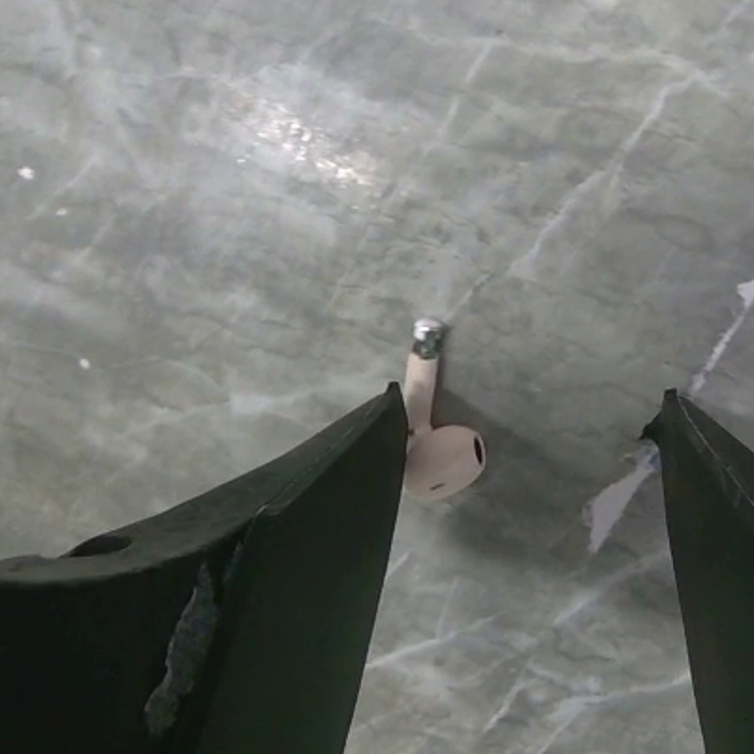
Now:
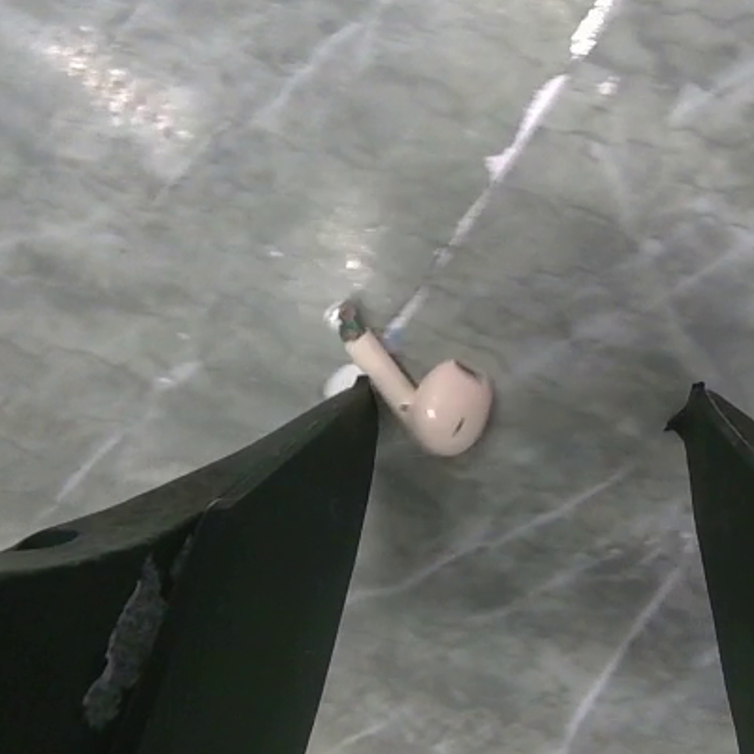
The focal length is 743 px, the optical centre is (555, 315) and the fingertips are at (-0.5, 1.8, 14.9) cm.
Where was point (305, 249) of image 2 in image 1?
[565, 383]
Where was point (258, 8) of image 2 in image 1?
[507, 169]
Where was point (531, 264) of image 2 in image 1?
out of view
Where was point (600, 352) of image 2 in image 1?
out of view
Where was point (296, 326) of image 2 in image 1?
[565, 451]
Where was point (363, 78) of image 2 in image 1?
[612, 221]
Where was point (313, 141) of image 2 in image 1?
[566, 285]
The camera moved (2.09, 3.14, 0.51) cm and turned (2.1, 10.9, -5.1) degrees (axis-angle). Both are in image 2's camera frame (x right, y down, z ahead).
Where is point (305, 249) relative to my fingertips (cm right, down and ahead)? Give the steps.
Match in image 1: (565, 383)
Lens distortion: small
Without the rotation = (565, 383) rotated by (-2.1, -10.9, 5.1) degrees = (415, 406)
Parallax in y = 406 - 249 = 157 px
Pixels from centre = 406 - 315 = 91 px
Depth = (focal length · move down - pixels from centre · move ahead) / parallax = (743 · 3.14 - 91 · 0.51) / 157 = (2333.02 - 46.41) / 157 = 2286.61 / 157 = 14.6 cm
Right of the camera = (x - centre x) · depth / focal length = (305 - 555) · 14.6 / 743 = -4.9 cm
Down from the camera = (y - centre y) · depth / focal length = (249 - 315) · 14.6 / 743 = -1.3 cm
From the fingertips = (right, down, depth) - fingertips = (-4.9, -1.3, 14.6) - (-0.5, 1.8, 14.9) = (-4.4, -3.1, -0.3) cm
Is that point where the fingertips would close? no
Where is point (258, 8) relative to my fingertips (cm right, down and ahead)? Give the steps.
Match in image 1: (507, 169)
Lens distortion: small
Without the rotation = (507, 169) rotated by (-2.1, -10.9, 5.1) degrees = (375, 183)
Parallax in y = 183 - 8 = 175 px
Pixels from centre = 183 - 315 = -132 px
Depth = (focal length · move down - pixels from centre · move ahead) / parallax = (743 · 3.14 - (-132) · 0.51) / 175 = (2333.02 - (-67.32)) / 175 = 2400.34 / 175 = 13.7 cm
Right of the camera = (x - centre x) · depth / focal length = (258 - 555) · 13.7 / 743 = -5.5 cm
Down from the camera = (y - centre y) · depth / focal length = (8 - 315) · 13.7 / 743 = -5.7 cm
From the fingertips = (right, down, depth) - fingertips = (-5.5, -5.7, 13.7) - (-0.5, 1.8, 14.9) = (-5.0, -7.5, -1.2) cm
Is that point where the fingertips would close? no
